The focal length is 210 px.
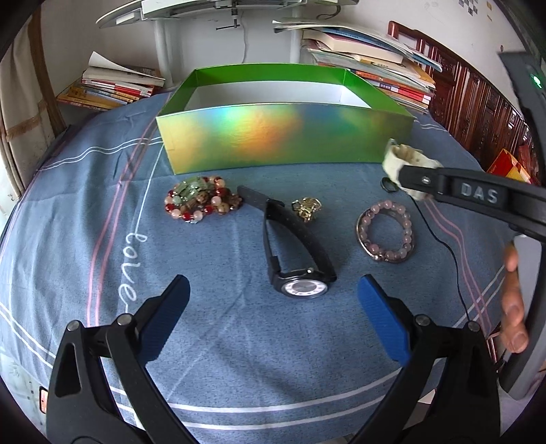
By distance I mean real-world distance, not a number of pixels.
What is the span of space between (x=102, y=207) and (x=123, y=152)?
0.111 meters

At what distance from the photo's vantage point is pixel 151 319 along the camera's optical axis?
6.6 centimetres

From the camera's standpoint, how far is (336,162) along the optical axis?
0.224 metres

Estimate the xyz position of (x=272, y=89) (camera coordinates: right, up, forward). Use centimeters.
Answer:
(0.0, 21.6, 31.2)

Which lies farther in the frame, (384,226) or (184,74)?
(184,74)

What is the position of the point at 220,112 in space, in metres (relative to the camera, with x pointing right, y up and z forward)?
(-0.045, 0.089, 0.160)

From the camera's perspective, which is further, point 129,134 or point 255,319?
point 129,134

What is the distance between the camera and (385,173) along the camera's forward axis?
222 mm

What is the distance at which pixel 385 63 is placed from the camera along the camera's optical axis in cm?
29.1

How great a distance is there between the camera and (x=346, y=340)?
0.382 ft

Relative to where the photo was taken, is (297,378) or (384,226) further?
(384,226)

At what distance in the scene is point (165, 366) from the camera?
99 mm

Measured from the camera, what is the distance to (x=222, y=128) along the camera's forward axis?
17.3cm

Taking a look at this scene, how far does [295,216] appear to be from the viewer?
0.160 metres

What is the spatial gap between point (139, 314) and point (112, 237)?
13.4 cm

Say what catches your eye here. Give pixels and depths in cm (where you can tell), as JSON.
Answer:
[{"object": "blue cloth", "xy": [86, 211]}, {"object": "pink bead bracelet", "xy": [386, 235]}, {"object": "green box", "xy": [283, 138], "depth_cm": 19.1}, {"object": "black watch", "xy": [296, 253], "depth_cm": 15.7}, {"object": "gold trinket", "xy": [306, 208], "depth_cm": 16.6}]

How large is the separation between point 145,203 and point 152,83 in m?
0.370

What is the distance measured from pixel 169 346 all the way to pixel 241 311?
5.8cm
